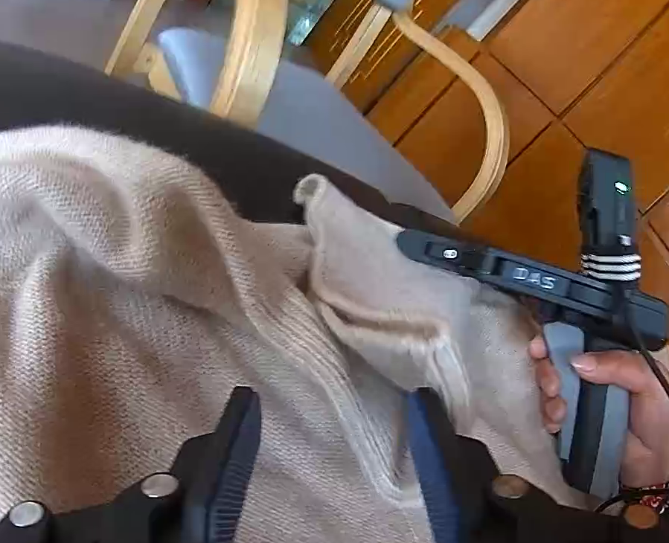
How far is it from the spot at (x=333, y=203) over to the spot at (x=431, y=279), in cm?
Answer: 7.8 cm
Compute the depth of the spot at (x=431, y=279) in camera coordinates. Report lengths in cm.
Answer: 27.2 cm
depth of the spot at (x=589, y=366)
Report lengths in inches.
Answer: 9.3 in
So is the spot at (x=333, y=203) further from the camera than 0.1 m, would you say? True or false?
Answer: True
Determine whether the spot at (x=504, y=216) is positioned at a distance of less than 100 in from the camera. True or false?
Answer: True
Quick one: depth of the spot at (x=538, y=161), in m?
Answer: 1.166 m
